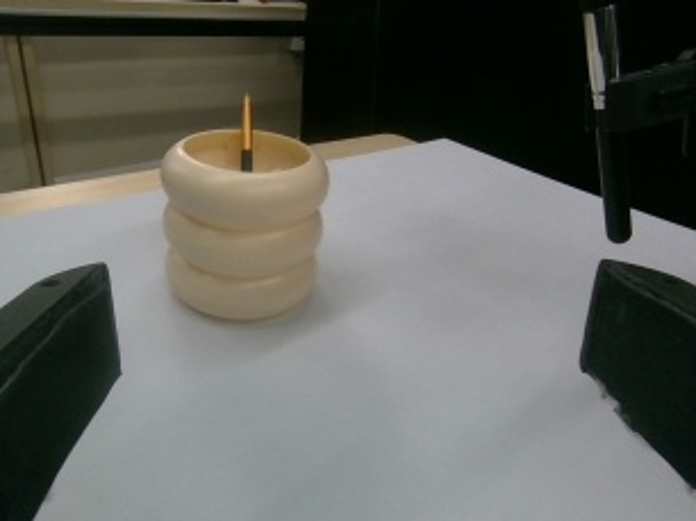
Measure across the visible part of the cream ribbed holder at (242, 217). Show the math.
True span ≈ 9.5 cm
Edges: (164, 225), (321, 225)
Apparent span = 321 − 164 = 157 px
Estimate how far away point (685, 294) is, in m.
0.070
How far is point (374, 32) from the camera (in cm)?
145.2
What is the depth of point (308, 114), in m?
1.518
